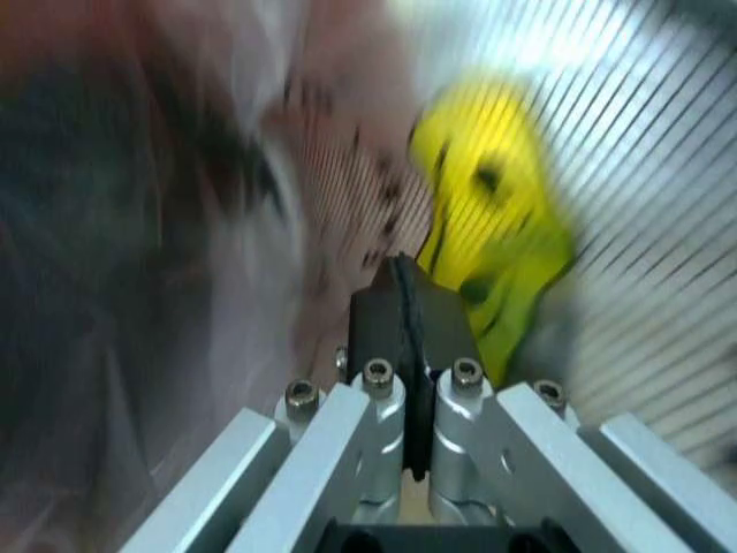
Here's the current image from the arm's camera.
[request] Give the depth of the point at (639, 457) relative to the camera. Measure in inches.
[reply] 2.7 inches
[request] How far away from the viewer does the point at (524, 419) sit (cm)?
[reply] 7.3 centimetres
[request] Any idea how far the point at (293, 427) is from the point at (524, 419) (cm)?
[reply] 5.1 centimetres
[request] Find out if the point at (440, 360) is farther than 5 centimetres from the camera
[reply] yes
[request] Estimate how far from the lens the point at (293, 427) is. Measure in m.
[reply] 0.088 metres
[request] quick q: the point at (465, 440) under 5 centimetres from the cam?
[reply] no
